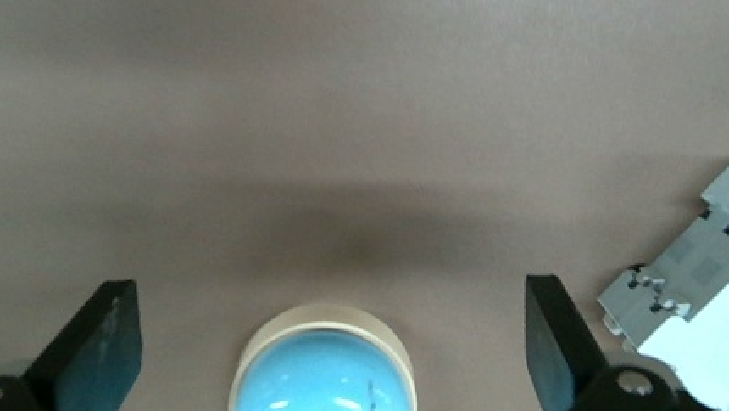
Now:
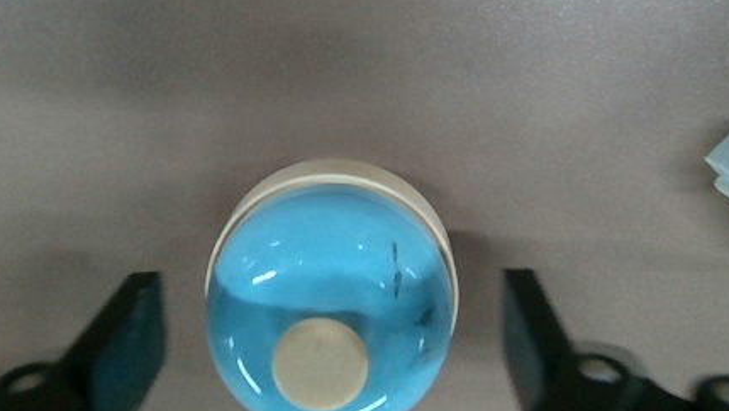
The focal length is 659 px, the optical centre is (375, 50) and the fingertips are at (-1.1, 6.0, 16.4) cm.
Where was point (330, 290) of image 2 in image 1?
out of view
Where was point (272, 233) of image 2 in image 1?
[283, 368]
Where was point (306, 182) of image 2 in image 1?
[307, 327]
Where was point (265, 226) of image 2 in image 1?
[278, 363]
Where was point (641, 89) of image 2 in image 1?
[550, 241]
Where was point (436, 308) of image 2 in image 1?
out of view
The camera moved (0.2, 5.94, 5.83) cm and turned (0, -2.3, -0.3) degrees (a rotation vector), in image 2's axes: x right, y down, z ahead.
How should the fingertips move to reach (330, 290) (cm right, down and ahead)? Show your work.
In image 1: out of view, so can't triangulate
Estimated depth ≈ 13.9 cm
Right of the camera = (x - centre x) * depth / focal length = (330 - 375) * 13.9 / 659 = -0.9 cm
Down from the camera = (y - centre y) * depth / focal length = (290 - 50) * 13.9 / 659 = 5.1 cm
Offset = (right, down, depth) - fingertips = (-0.9, 5.1, 13.9) - (-1.1, 6.0, 16.4) = (0.2, -0.9, -2.5) cm
Would the fingertips close on that exact spot? maybe
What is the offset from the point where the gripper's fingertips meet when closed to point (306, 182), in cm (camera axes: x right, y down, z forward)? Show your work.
In image 1: (307, 327)
Lens distortion: small
Corrected for the turn = (307, 327) rotated by (0, 2.3, 0.3) degrees = (332, 326)
Parallax in y = 326 - 182 = 144 px
Pixels from centre = 326 - 50 = 276 px
Depth = (focal length * move down - pixels from centre * move ahead) / parallax = (659 * 5.94 - 276 * 5.83) / 144 = (3914.46 - 1609.08) / 144 = 2305.38 / 144 = 16.0 cm
Right of the camera = (x - centre x) * depth / focal length = (306 - 375) * 16.0 / 659 = -1.7 cm
Down from the camera = (y - centre y) * depth / focal length = (182 - 50) * 16.0 / 659 = 3.2 cm
Offset = (right, down, depth) - fingertips = (-1.7, 3.2, 16.0) - (-1.1, 6.0, 16.4) = (-0.6, -2.8, -0.4) cm
Would the fingertips close on that exact spot? no
